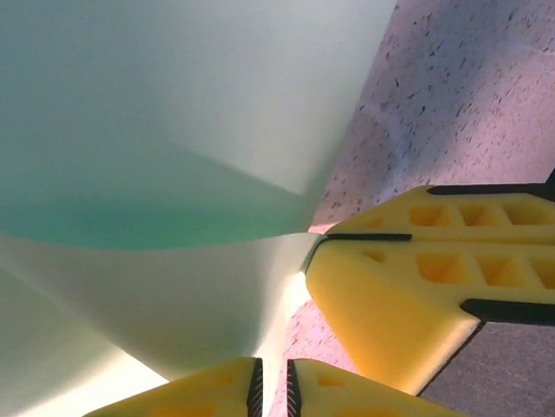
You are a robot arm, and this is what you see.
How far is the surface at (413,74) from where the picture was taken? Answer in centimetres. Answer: Roughly 12.4 centimetres
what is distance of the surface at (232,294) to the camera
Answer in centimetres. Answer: Roughly 9.4 centimetres
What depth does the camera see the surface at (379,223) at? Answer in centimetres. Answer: Roughly 10.7 centimetres
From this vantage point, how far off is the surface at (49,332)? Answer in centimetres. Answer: Roughly 7.3 centimetres
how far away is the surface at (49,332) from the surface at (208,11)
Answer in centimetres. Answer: Roughly 6.1 centimetres
